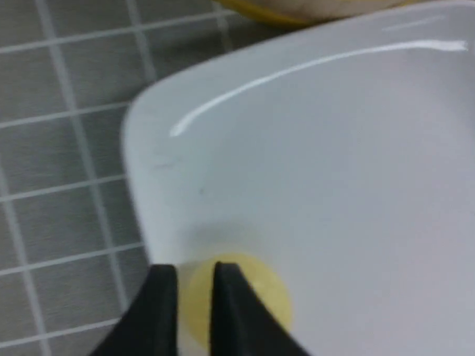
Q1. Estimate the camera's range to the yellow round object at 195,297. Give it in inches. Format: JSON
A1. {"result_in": 10}

